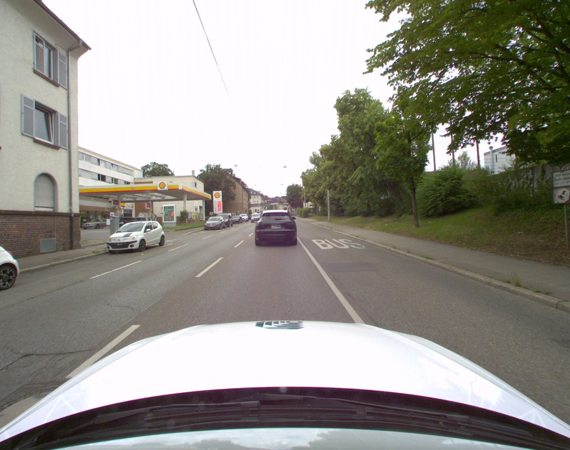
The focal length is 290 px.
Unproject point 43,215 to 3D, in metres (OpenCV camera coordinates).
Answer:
(-10.82, -0.44, 12.57)

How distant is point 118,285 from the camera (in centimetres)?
664

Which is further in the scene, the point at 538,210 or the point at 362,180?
the point at 362,180

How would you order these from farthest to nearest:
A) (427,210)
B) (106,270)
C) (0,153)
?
(427,210)
(0,153)
(106,270)

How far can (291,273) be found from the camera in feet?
23.9

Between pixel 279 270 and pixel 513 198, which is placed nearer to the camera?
pixel 279 270

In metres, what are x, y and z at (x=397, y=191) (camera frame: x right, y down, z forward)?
(9.32, -2.80, 24.43)

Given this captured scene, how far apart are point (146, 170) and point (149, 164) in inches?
183

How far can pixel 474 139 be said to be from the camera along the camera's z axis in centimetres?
1019

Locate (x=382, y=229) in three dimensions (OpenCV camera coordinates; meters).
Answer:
(6.07, 0.24, 18.47)

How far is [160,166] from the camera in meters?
76.3

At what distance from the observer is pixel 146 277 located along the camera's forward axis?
7.36m

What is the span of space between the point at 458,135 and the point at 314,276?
8641 millimetres

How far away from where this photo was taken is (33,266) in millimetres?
9806

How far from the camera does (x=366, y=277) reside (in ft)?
22.3

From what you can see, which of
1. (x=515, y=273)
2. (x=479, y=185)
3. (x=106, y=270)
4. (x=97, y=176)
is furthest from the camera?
(x=97, y=176)

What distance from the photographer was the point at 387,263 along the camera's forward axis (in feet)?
27.8

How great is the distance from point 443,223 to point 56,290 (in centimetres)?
1619

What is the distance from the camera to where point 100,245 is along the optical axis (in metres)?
16.7

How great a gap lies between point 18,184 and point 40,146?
2149 mm

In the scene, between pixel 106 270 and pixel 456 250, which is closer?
pixel 106 270

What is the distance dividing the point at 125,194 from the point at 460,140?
41.0 metres

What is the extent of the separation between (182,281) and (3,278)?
4443 mm
